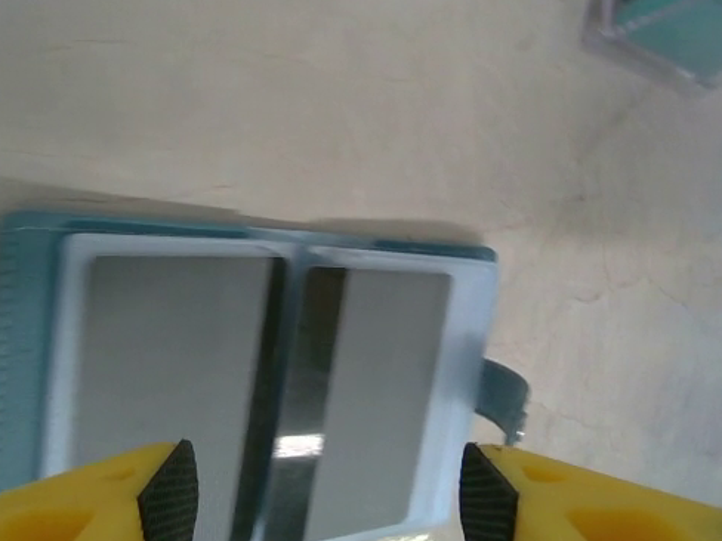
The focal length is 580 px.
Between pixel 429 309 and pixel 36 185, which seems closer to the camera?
pixel 36 185

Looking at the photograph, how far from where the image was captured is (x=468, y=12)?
18.4cm

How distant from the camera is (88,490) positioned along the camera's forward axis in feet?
0.233

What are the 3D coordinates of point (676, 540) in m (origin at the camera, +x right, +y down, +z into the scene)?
(0.034, 0.029, 0.065)

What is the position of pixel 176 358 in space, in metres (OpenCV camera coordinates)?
(-0.044, 0.021, 0.137)

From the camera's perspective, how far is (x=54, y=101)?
0.115 m

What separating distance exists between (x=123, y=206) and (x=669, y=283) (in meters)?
0.298

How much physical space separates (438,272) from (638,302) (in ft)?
0.548

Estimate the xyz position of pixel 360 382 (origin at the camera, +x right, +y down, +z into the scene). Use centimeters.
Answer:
(0.0, 3.4, 17.8)

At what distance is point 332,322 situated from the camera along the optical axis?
165 millimetres

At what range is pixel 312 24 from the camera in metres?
0.150

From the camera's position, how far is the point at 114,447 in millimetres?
132

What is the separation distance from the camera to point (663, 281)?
32.1 cm

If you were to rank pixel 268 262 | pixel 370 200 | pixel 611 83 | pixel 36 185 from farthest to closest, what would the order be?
pixel 611 83 → pixel 370 200 → pixel 268 262 → pixel 36 185

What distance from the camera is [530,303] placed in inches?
9.63

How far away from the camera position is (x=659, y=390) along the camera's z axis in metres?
0.353

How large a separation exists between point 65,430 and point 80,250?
4.1 centimetres

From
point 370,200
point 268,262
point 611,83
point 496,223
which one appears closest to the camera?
point 268,262

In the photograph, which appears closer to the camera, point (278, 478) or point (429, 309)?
point (278, 478)

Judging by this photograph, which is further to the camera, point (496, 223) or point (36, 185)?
point (496, 223)

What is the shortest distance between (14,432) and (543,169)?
0.196 metres

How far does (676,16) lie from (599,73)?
0.111 ft

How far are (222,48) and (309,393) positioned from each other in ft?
0.313
